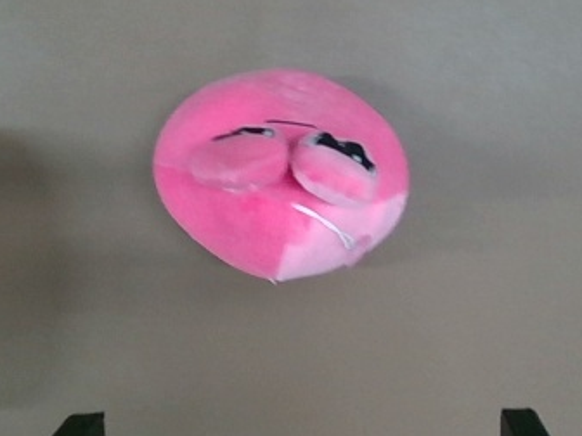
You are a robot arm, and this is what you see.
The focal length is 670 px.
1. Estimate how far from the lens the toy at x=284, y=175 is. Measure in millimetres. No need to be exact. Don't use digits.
four hundred thirteen millimetres
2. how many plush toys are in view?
just one
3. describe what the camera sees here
A round pink plush with a sewn face lies on a plain greyish surface, with two dark gripper tips at the bottom edge of the frame.
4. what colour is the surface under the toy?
It's a plain greyish beige.
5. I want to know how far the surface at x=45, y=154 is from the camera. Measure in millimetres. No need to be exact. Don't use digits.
six hundred four millimetres
